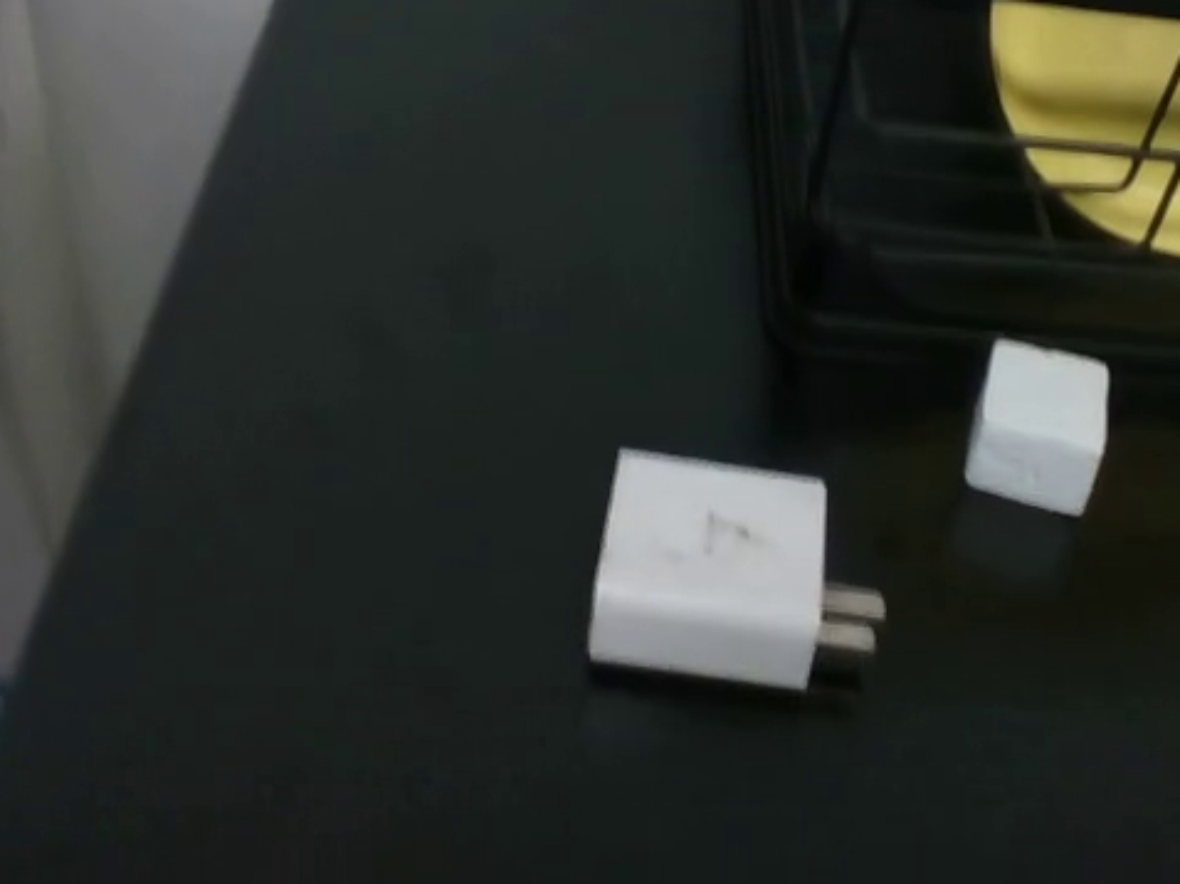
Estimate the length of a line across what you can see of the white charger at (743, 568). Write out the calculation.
Real size ~ 5.2 cm
Opposite edges: (727, 679), (757, 471)
Size in pixels = sqrt((757 - 727)**2 + (679 - 471)**2) = 210 px
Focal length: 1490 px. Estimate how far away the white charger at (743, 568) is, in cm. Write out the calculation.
Depth = focal length * real size / size in pixels = 1490 * 5.2 / 210 = 36.9 cm
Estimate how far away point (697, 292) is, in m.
0.480
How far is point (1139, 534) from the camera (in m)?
0.425
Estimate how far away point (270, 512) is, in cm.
38.7
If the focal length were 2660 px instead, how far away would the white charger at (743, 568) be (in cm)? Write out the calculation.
Depth = focal length * real size / size in pixels = 2660 * 5.2 / 210 = 65.9 cm
